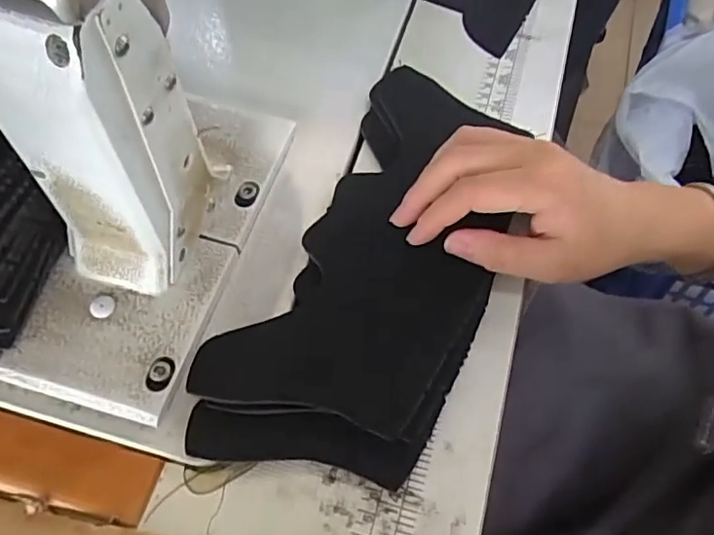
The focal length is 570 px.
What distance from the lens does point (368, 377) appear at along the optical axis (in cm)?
27.3

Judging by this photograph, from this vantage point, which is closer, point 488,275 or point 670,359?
point 488,275

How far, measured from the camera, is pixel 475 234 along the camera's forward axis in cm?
28.6

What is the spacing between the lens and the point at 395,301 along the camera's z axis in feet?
0.962

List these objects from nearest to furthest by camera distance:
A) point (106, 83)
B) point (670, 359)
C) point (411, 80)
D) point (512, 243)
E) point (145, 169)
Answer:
point (106, 83)
point (145, 169)
point (512, 243)
point (411, 80)
point (670, 359)

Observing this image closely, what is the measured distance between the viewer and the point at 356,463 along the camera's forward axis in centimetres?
26.1

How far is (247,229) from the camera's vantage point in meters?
0.322

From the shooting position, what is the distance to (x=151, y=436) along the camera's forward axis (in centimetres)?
27.4

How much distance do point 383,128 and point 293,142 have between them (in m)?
0.057

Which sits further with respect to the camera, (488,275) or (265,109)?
(265,109)

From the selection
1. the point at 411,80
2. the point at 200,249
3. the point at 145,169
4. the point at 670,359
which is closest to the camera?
the point at 145,169

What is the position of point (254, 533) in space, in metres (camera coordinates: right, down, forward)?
(-0.046, 0.119, 0.256)

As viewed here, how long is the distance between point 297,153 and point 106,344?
156mm

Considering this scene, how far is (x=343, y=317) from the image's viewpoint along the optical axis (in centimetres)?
29.0

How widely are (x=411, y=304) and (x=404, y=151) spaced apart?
9.6cm

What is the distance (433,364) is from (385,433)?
0.041 meters

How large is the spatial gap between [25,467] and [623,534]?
354mm

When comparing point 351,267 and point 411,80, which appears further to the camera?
point 411,80

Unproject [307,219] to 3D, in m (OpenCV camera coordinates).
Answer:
(-0.029, -0.028, 0.336)

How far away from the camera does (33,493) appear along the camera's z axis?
26.7cm

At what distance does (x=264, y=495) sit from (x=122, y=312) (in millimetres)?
117

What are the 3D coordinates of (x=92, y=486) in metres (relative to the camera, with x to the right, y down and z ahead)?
(-0.122, 0.102, 0.268)

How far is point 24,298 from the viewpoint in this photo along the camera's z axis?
0.278 meters
